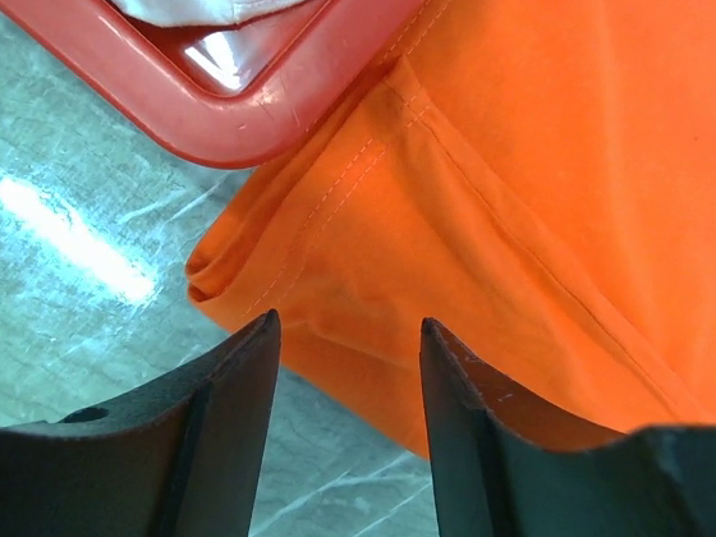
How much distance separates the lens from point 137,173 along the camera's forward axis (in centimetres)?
16.9

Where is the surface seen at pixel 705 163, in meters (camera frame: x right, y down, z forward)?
(0.152, -0.046, 0.214)

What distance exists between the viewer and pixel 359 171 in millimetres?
181

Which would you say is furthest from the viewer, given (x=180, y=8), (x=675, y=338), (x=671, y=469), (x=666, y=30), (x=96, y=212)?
(x=675, y=338)

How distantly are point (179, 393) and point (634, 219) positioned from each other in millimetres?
200

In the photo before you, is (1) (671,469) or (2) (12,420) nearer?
(1) (671,469)

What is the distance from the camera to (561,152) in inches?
7.80

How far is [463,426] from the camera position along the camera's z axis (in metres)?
0.082

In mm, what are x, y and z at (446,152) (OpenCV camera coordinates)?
(34, -44, 188)

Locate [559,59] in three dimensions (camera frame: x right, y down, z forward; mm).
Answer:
(78, -81, 190)

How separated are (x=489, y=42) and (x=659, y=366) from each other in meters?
0.167

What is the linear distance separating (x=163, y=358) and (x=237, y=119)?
0.114 metres

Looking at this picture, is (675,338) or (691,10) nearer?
(691,10)

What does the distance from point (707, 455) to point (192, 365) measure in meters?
0.091

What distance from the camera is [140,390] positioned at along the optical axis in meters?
0.089

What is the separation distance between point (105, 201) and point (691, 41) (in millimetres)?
236

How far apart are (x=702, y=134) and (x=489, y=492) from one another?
0.708ft

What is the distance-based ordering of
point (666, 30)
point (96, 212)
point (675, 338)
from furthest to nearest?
point (675, 338) → point (666, 30) → point (96, 212)

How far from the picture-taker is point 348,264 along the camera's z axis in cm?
18.5

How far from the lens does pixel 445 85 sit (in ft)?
0.599

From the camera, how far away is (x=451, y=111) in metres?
0.185

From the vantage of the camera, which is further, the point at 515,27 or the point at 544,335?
the point at 544,335

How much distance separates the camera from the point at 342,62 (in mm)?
102
